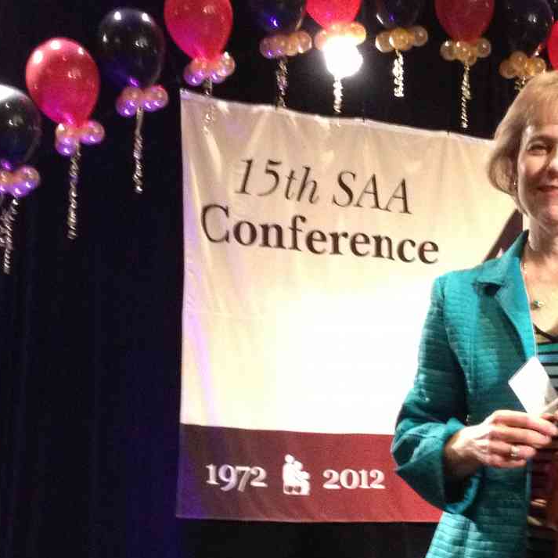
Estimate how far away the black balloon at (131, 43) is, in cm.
333.0
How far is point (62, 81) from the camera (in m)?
3.297
